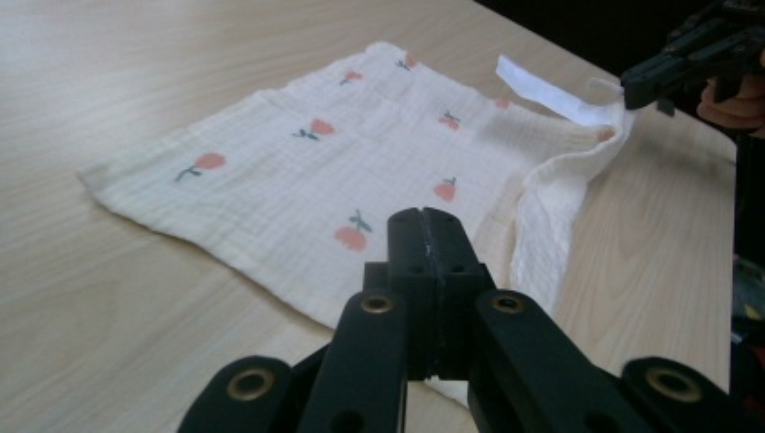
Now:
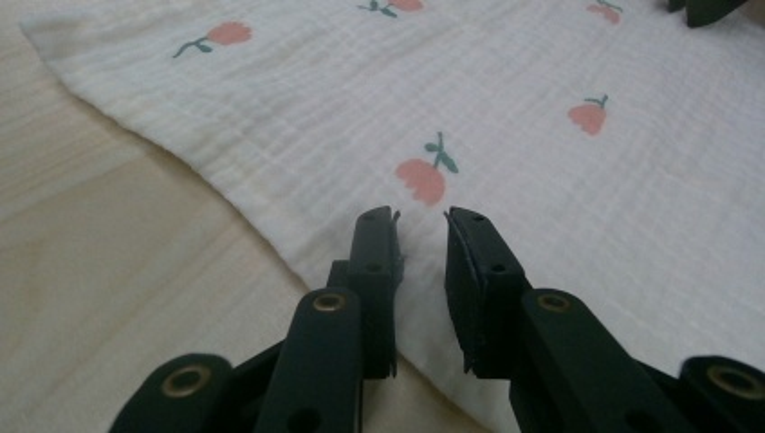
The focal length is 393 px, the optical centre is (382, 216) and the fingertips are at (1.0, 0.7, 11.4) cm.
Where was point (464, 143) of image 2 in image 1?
[373, 214]
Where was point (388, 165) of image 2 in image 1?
[328, 233]
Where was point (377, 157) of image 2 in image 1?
[321, 230]
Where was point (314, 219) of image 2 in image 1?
[289, 270]
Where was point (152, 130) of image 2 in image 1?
[175, 230]
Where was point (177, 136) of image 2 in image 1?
[194, 231]
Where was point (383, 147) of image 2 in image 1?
[323, 223]
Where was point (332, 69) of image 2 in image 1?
[283, 178]
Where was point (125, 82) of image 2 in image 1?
[148, 201]
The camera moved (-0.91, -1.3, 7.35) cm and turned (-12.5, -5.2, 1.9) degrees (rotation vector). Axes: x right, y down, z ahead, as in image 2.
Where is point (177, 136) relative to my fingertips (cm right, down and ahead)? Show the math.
Match in image 1: (194, 231)
Lens distortion: small
Without the rotation = (194, 231) rotated by (12.5, 5.2, -1.9) degrees = (233, 151)
Disparity in x = 233 - 177 = 56 px
Pixels from centre = 233 - 382 = -149 px
Depth = (focal length * move right - pixels from centre * move ahead) / disparity = (393 * (-0.91) - (-149) * 7.35) / 56 = (-357.63 - (-1095.15)) / 56 = 737.52 / 56 = 13.2 cm
Right of the camera = (x - centre x) * depth / focal length = (177 - 382) * 13.2 / 393 = -6.9 cm
Down from the camera = (y - centre y) * depth / focal length = (136 - 216) * 13.2 / 393 = -2.7 cm
From the fingertips = (right, down, depth) - fingertips = (-6.9, -2.7, 13.2) - (1.0, 0.7, 11.4) = (-7.9, -3.4, 1.8) cm
If I closed now, would that point be between the fingertips? no
